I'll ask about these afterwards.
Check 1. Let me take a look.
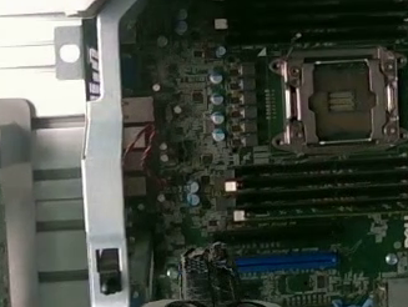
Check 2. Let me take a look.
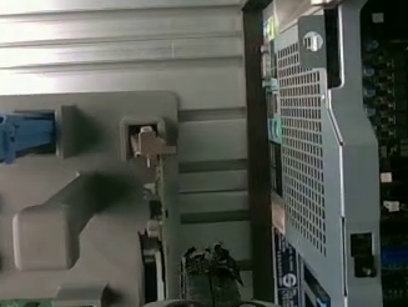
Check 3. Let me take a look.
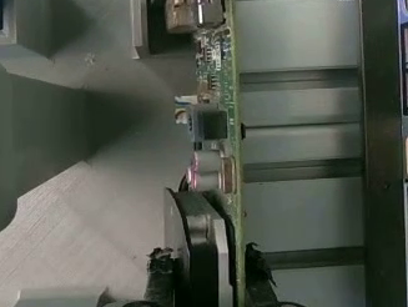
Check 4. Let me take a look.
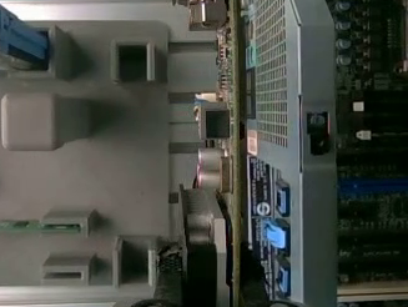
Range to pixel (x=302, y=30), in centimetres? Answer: It's about 22.7cm away.
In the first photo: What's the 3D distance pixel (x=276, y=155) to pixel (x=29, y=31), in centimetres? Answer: 20.7cm or so.
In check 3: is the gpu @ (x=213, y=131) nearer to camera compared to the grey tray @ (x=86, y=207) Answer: Yes.
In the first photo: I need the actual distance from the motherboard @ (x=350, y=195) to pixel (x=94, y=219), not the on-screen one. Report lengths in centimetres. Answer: It's about 22.1cm.
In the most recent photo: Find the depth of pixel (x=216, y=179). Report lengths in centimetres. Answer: 15.5cm.
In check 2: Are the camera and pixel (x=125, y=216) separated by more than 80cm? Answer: No.
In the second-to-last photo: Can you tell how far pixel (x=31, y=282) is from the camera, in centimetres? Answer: 21.0cm or so.
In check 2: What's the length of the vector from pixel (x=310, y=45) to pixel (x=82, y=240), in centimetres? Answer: Straight line: 23.6cm.
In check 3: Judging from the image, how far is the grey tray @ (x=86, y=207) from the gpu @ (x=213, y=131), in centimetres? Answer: roughly 9.6cm
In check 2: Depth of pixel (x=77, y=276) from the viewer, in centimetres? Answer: Depth: 37.7cm.
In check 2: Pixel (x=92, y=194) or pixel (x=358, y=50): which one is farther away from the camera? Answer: Probably pixel (x=92, y=194).
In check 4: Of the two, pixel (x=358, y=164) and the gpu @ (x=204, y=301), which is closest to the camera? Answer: Looks like the gpu @ (x=204, y=301).
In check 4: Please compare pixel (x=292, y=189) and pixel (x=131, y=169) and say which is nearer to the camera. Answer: Looks like pixel (x=292, y=189).
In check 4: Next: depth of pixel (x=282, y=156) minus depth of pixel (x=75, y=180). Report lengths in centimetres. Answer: My estimate is -12.0cm.
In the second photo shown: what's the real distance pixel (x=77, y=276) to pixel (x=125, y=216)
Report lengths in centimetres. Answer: 5.9cm or so.
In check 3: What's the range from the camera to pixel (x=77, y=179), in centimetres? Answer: It's roughly 20.7cm from the lens.
